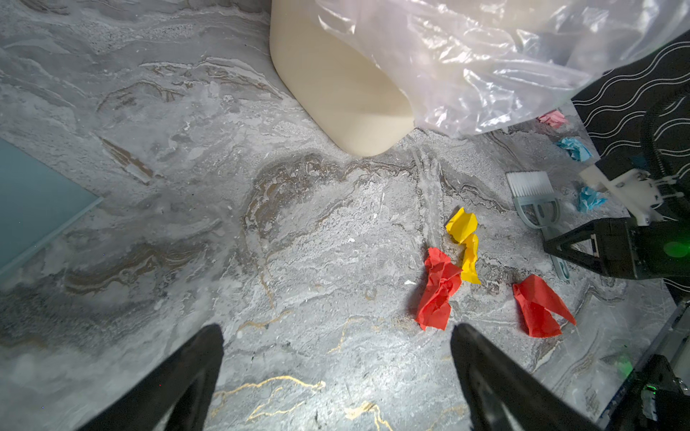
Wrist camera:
The distance from the camera to the red paper scrap seen at [537, 298] is 29.8 cm.
The red paper scrap seen at [537, 298] is positioned to the gripper's right.
